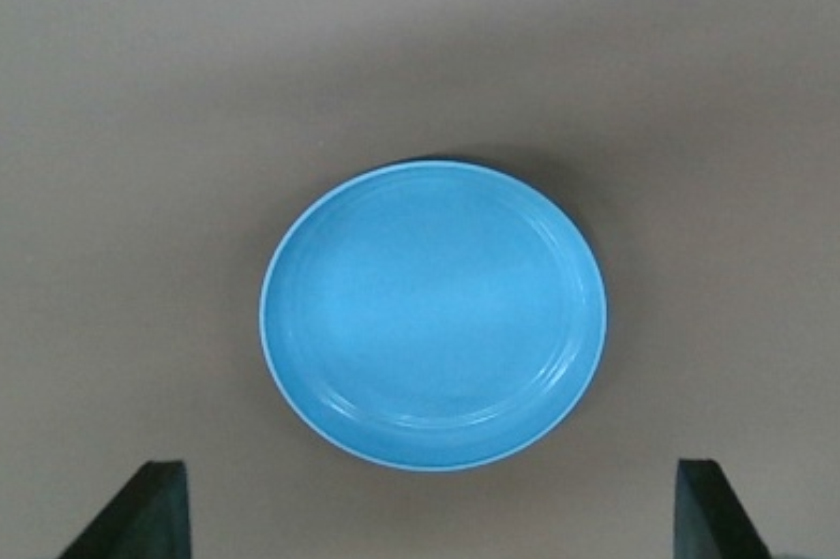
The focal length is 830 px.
- How far in the gripper's pointing direction does the round medium-blue plate located at (436, 315) lie beyond the fingertips? (in meters)
- 0.325 m
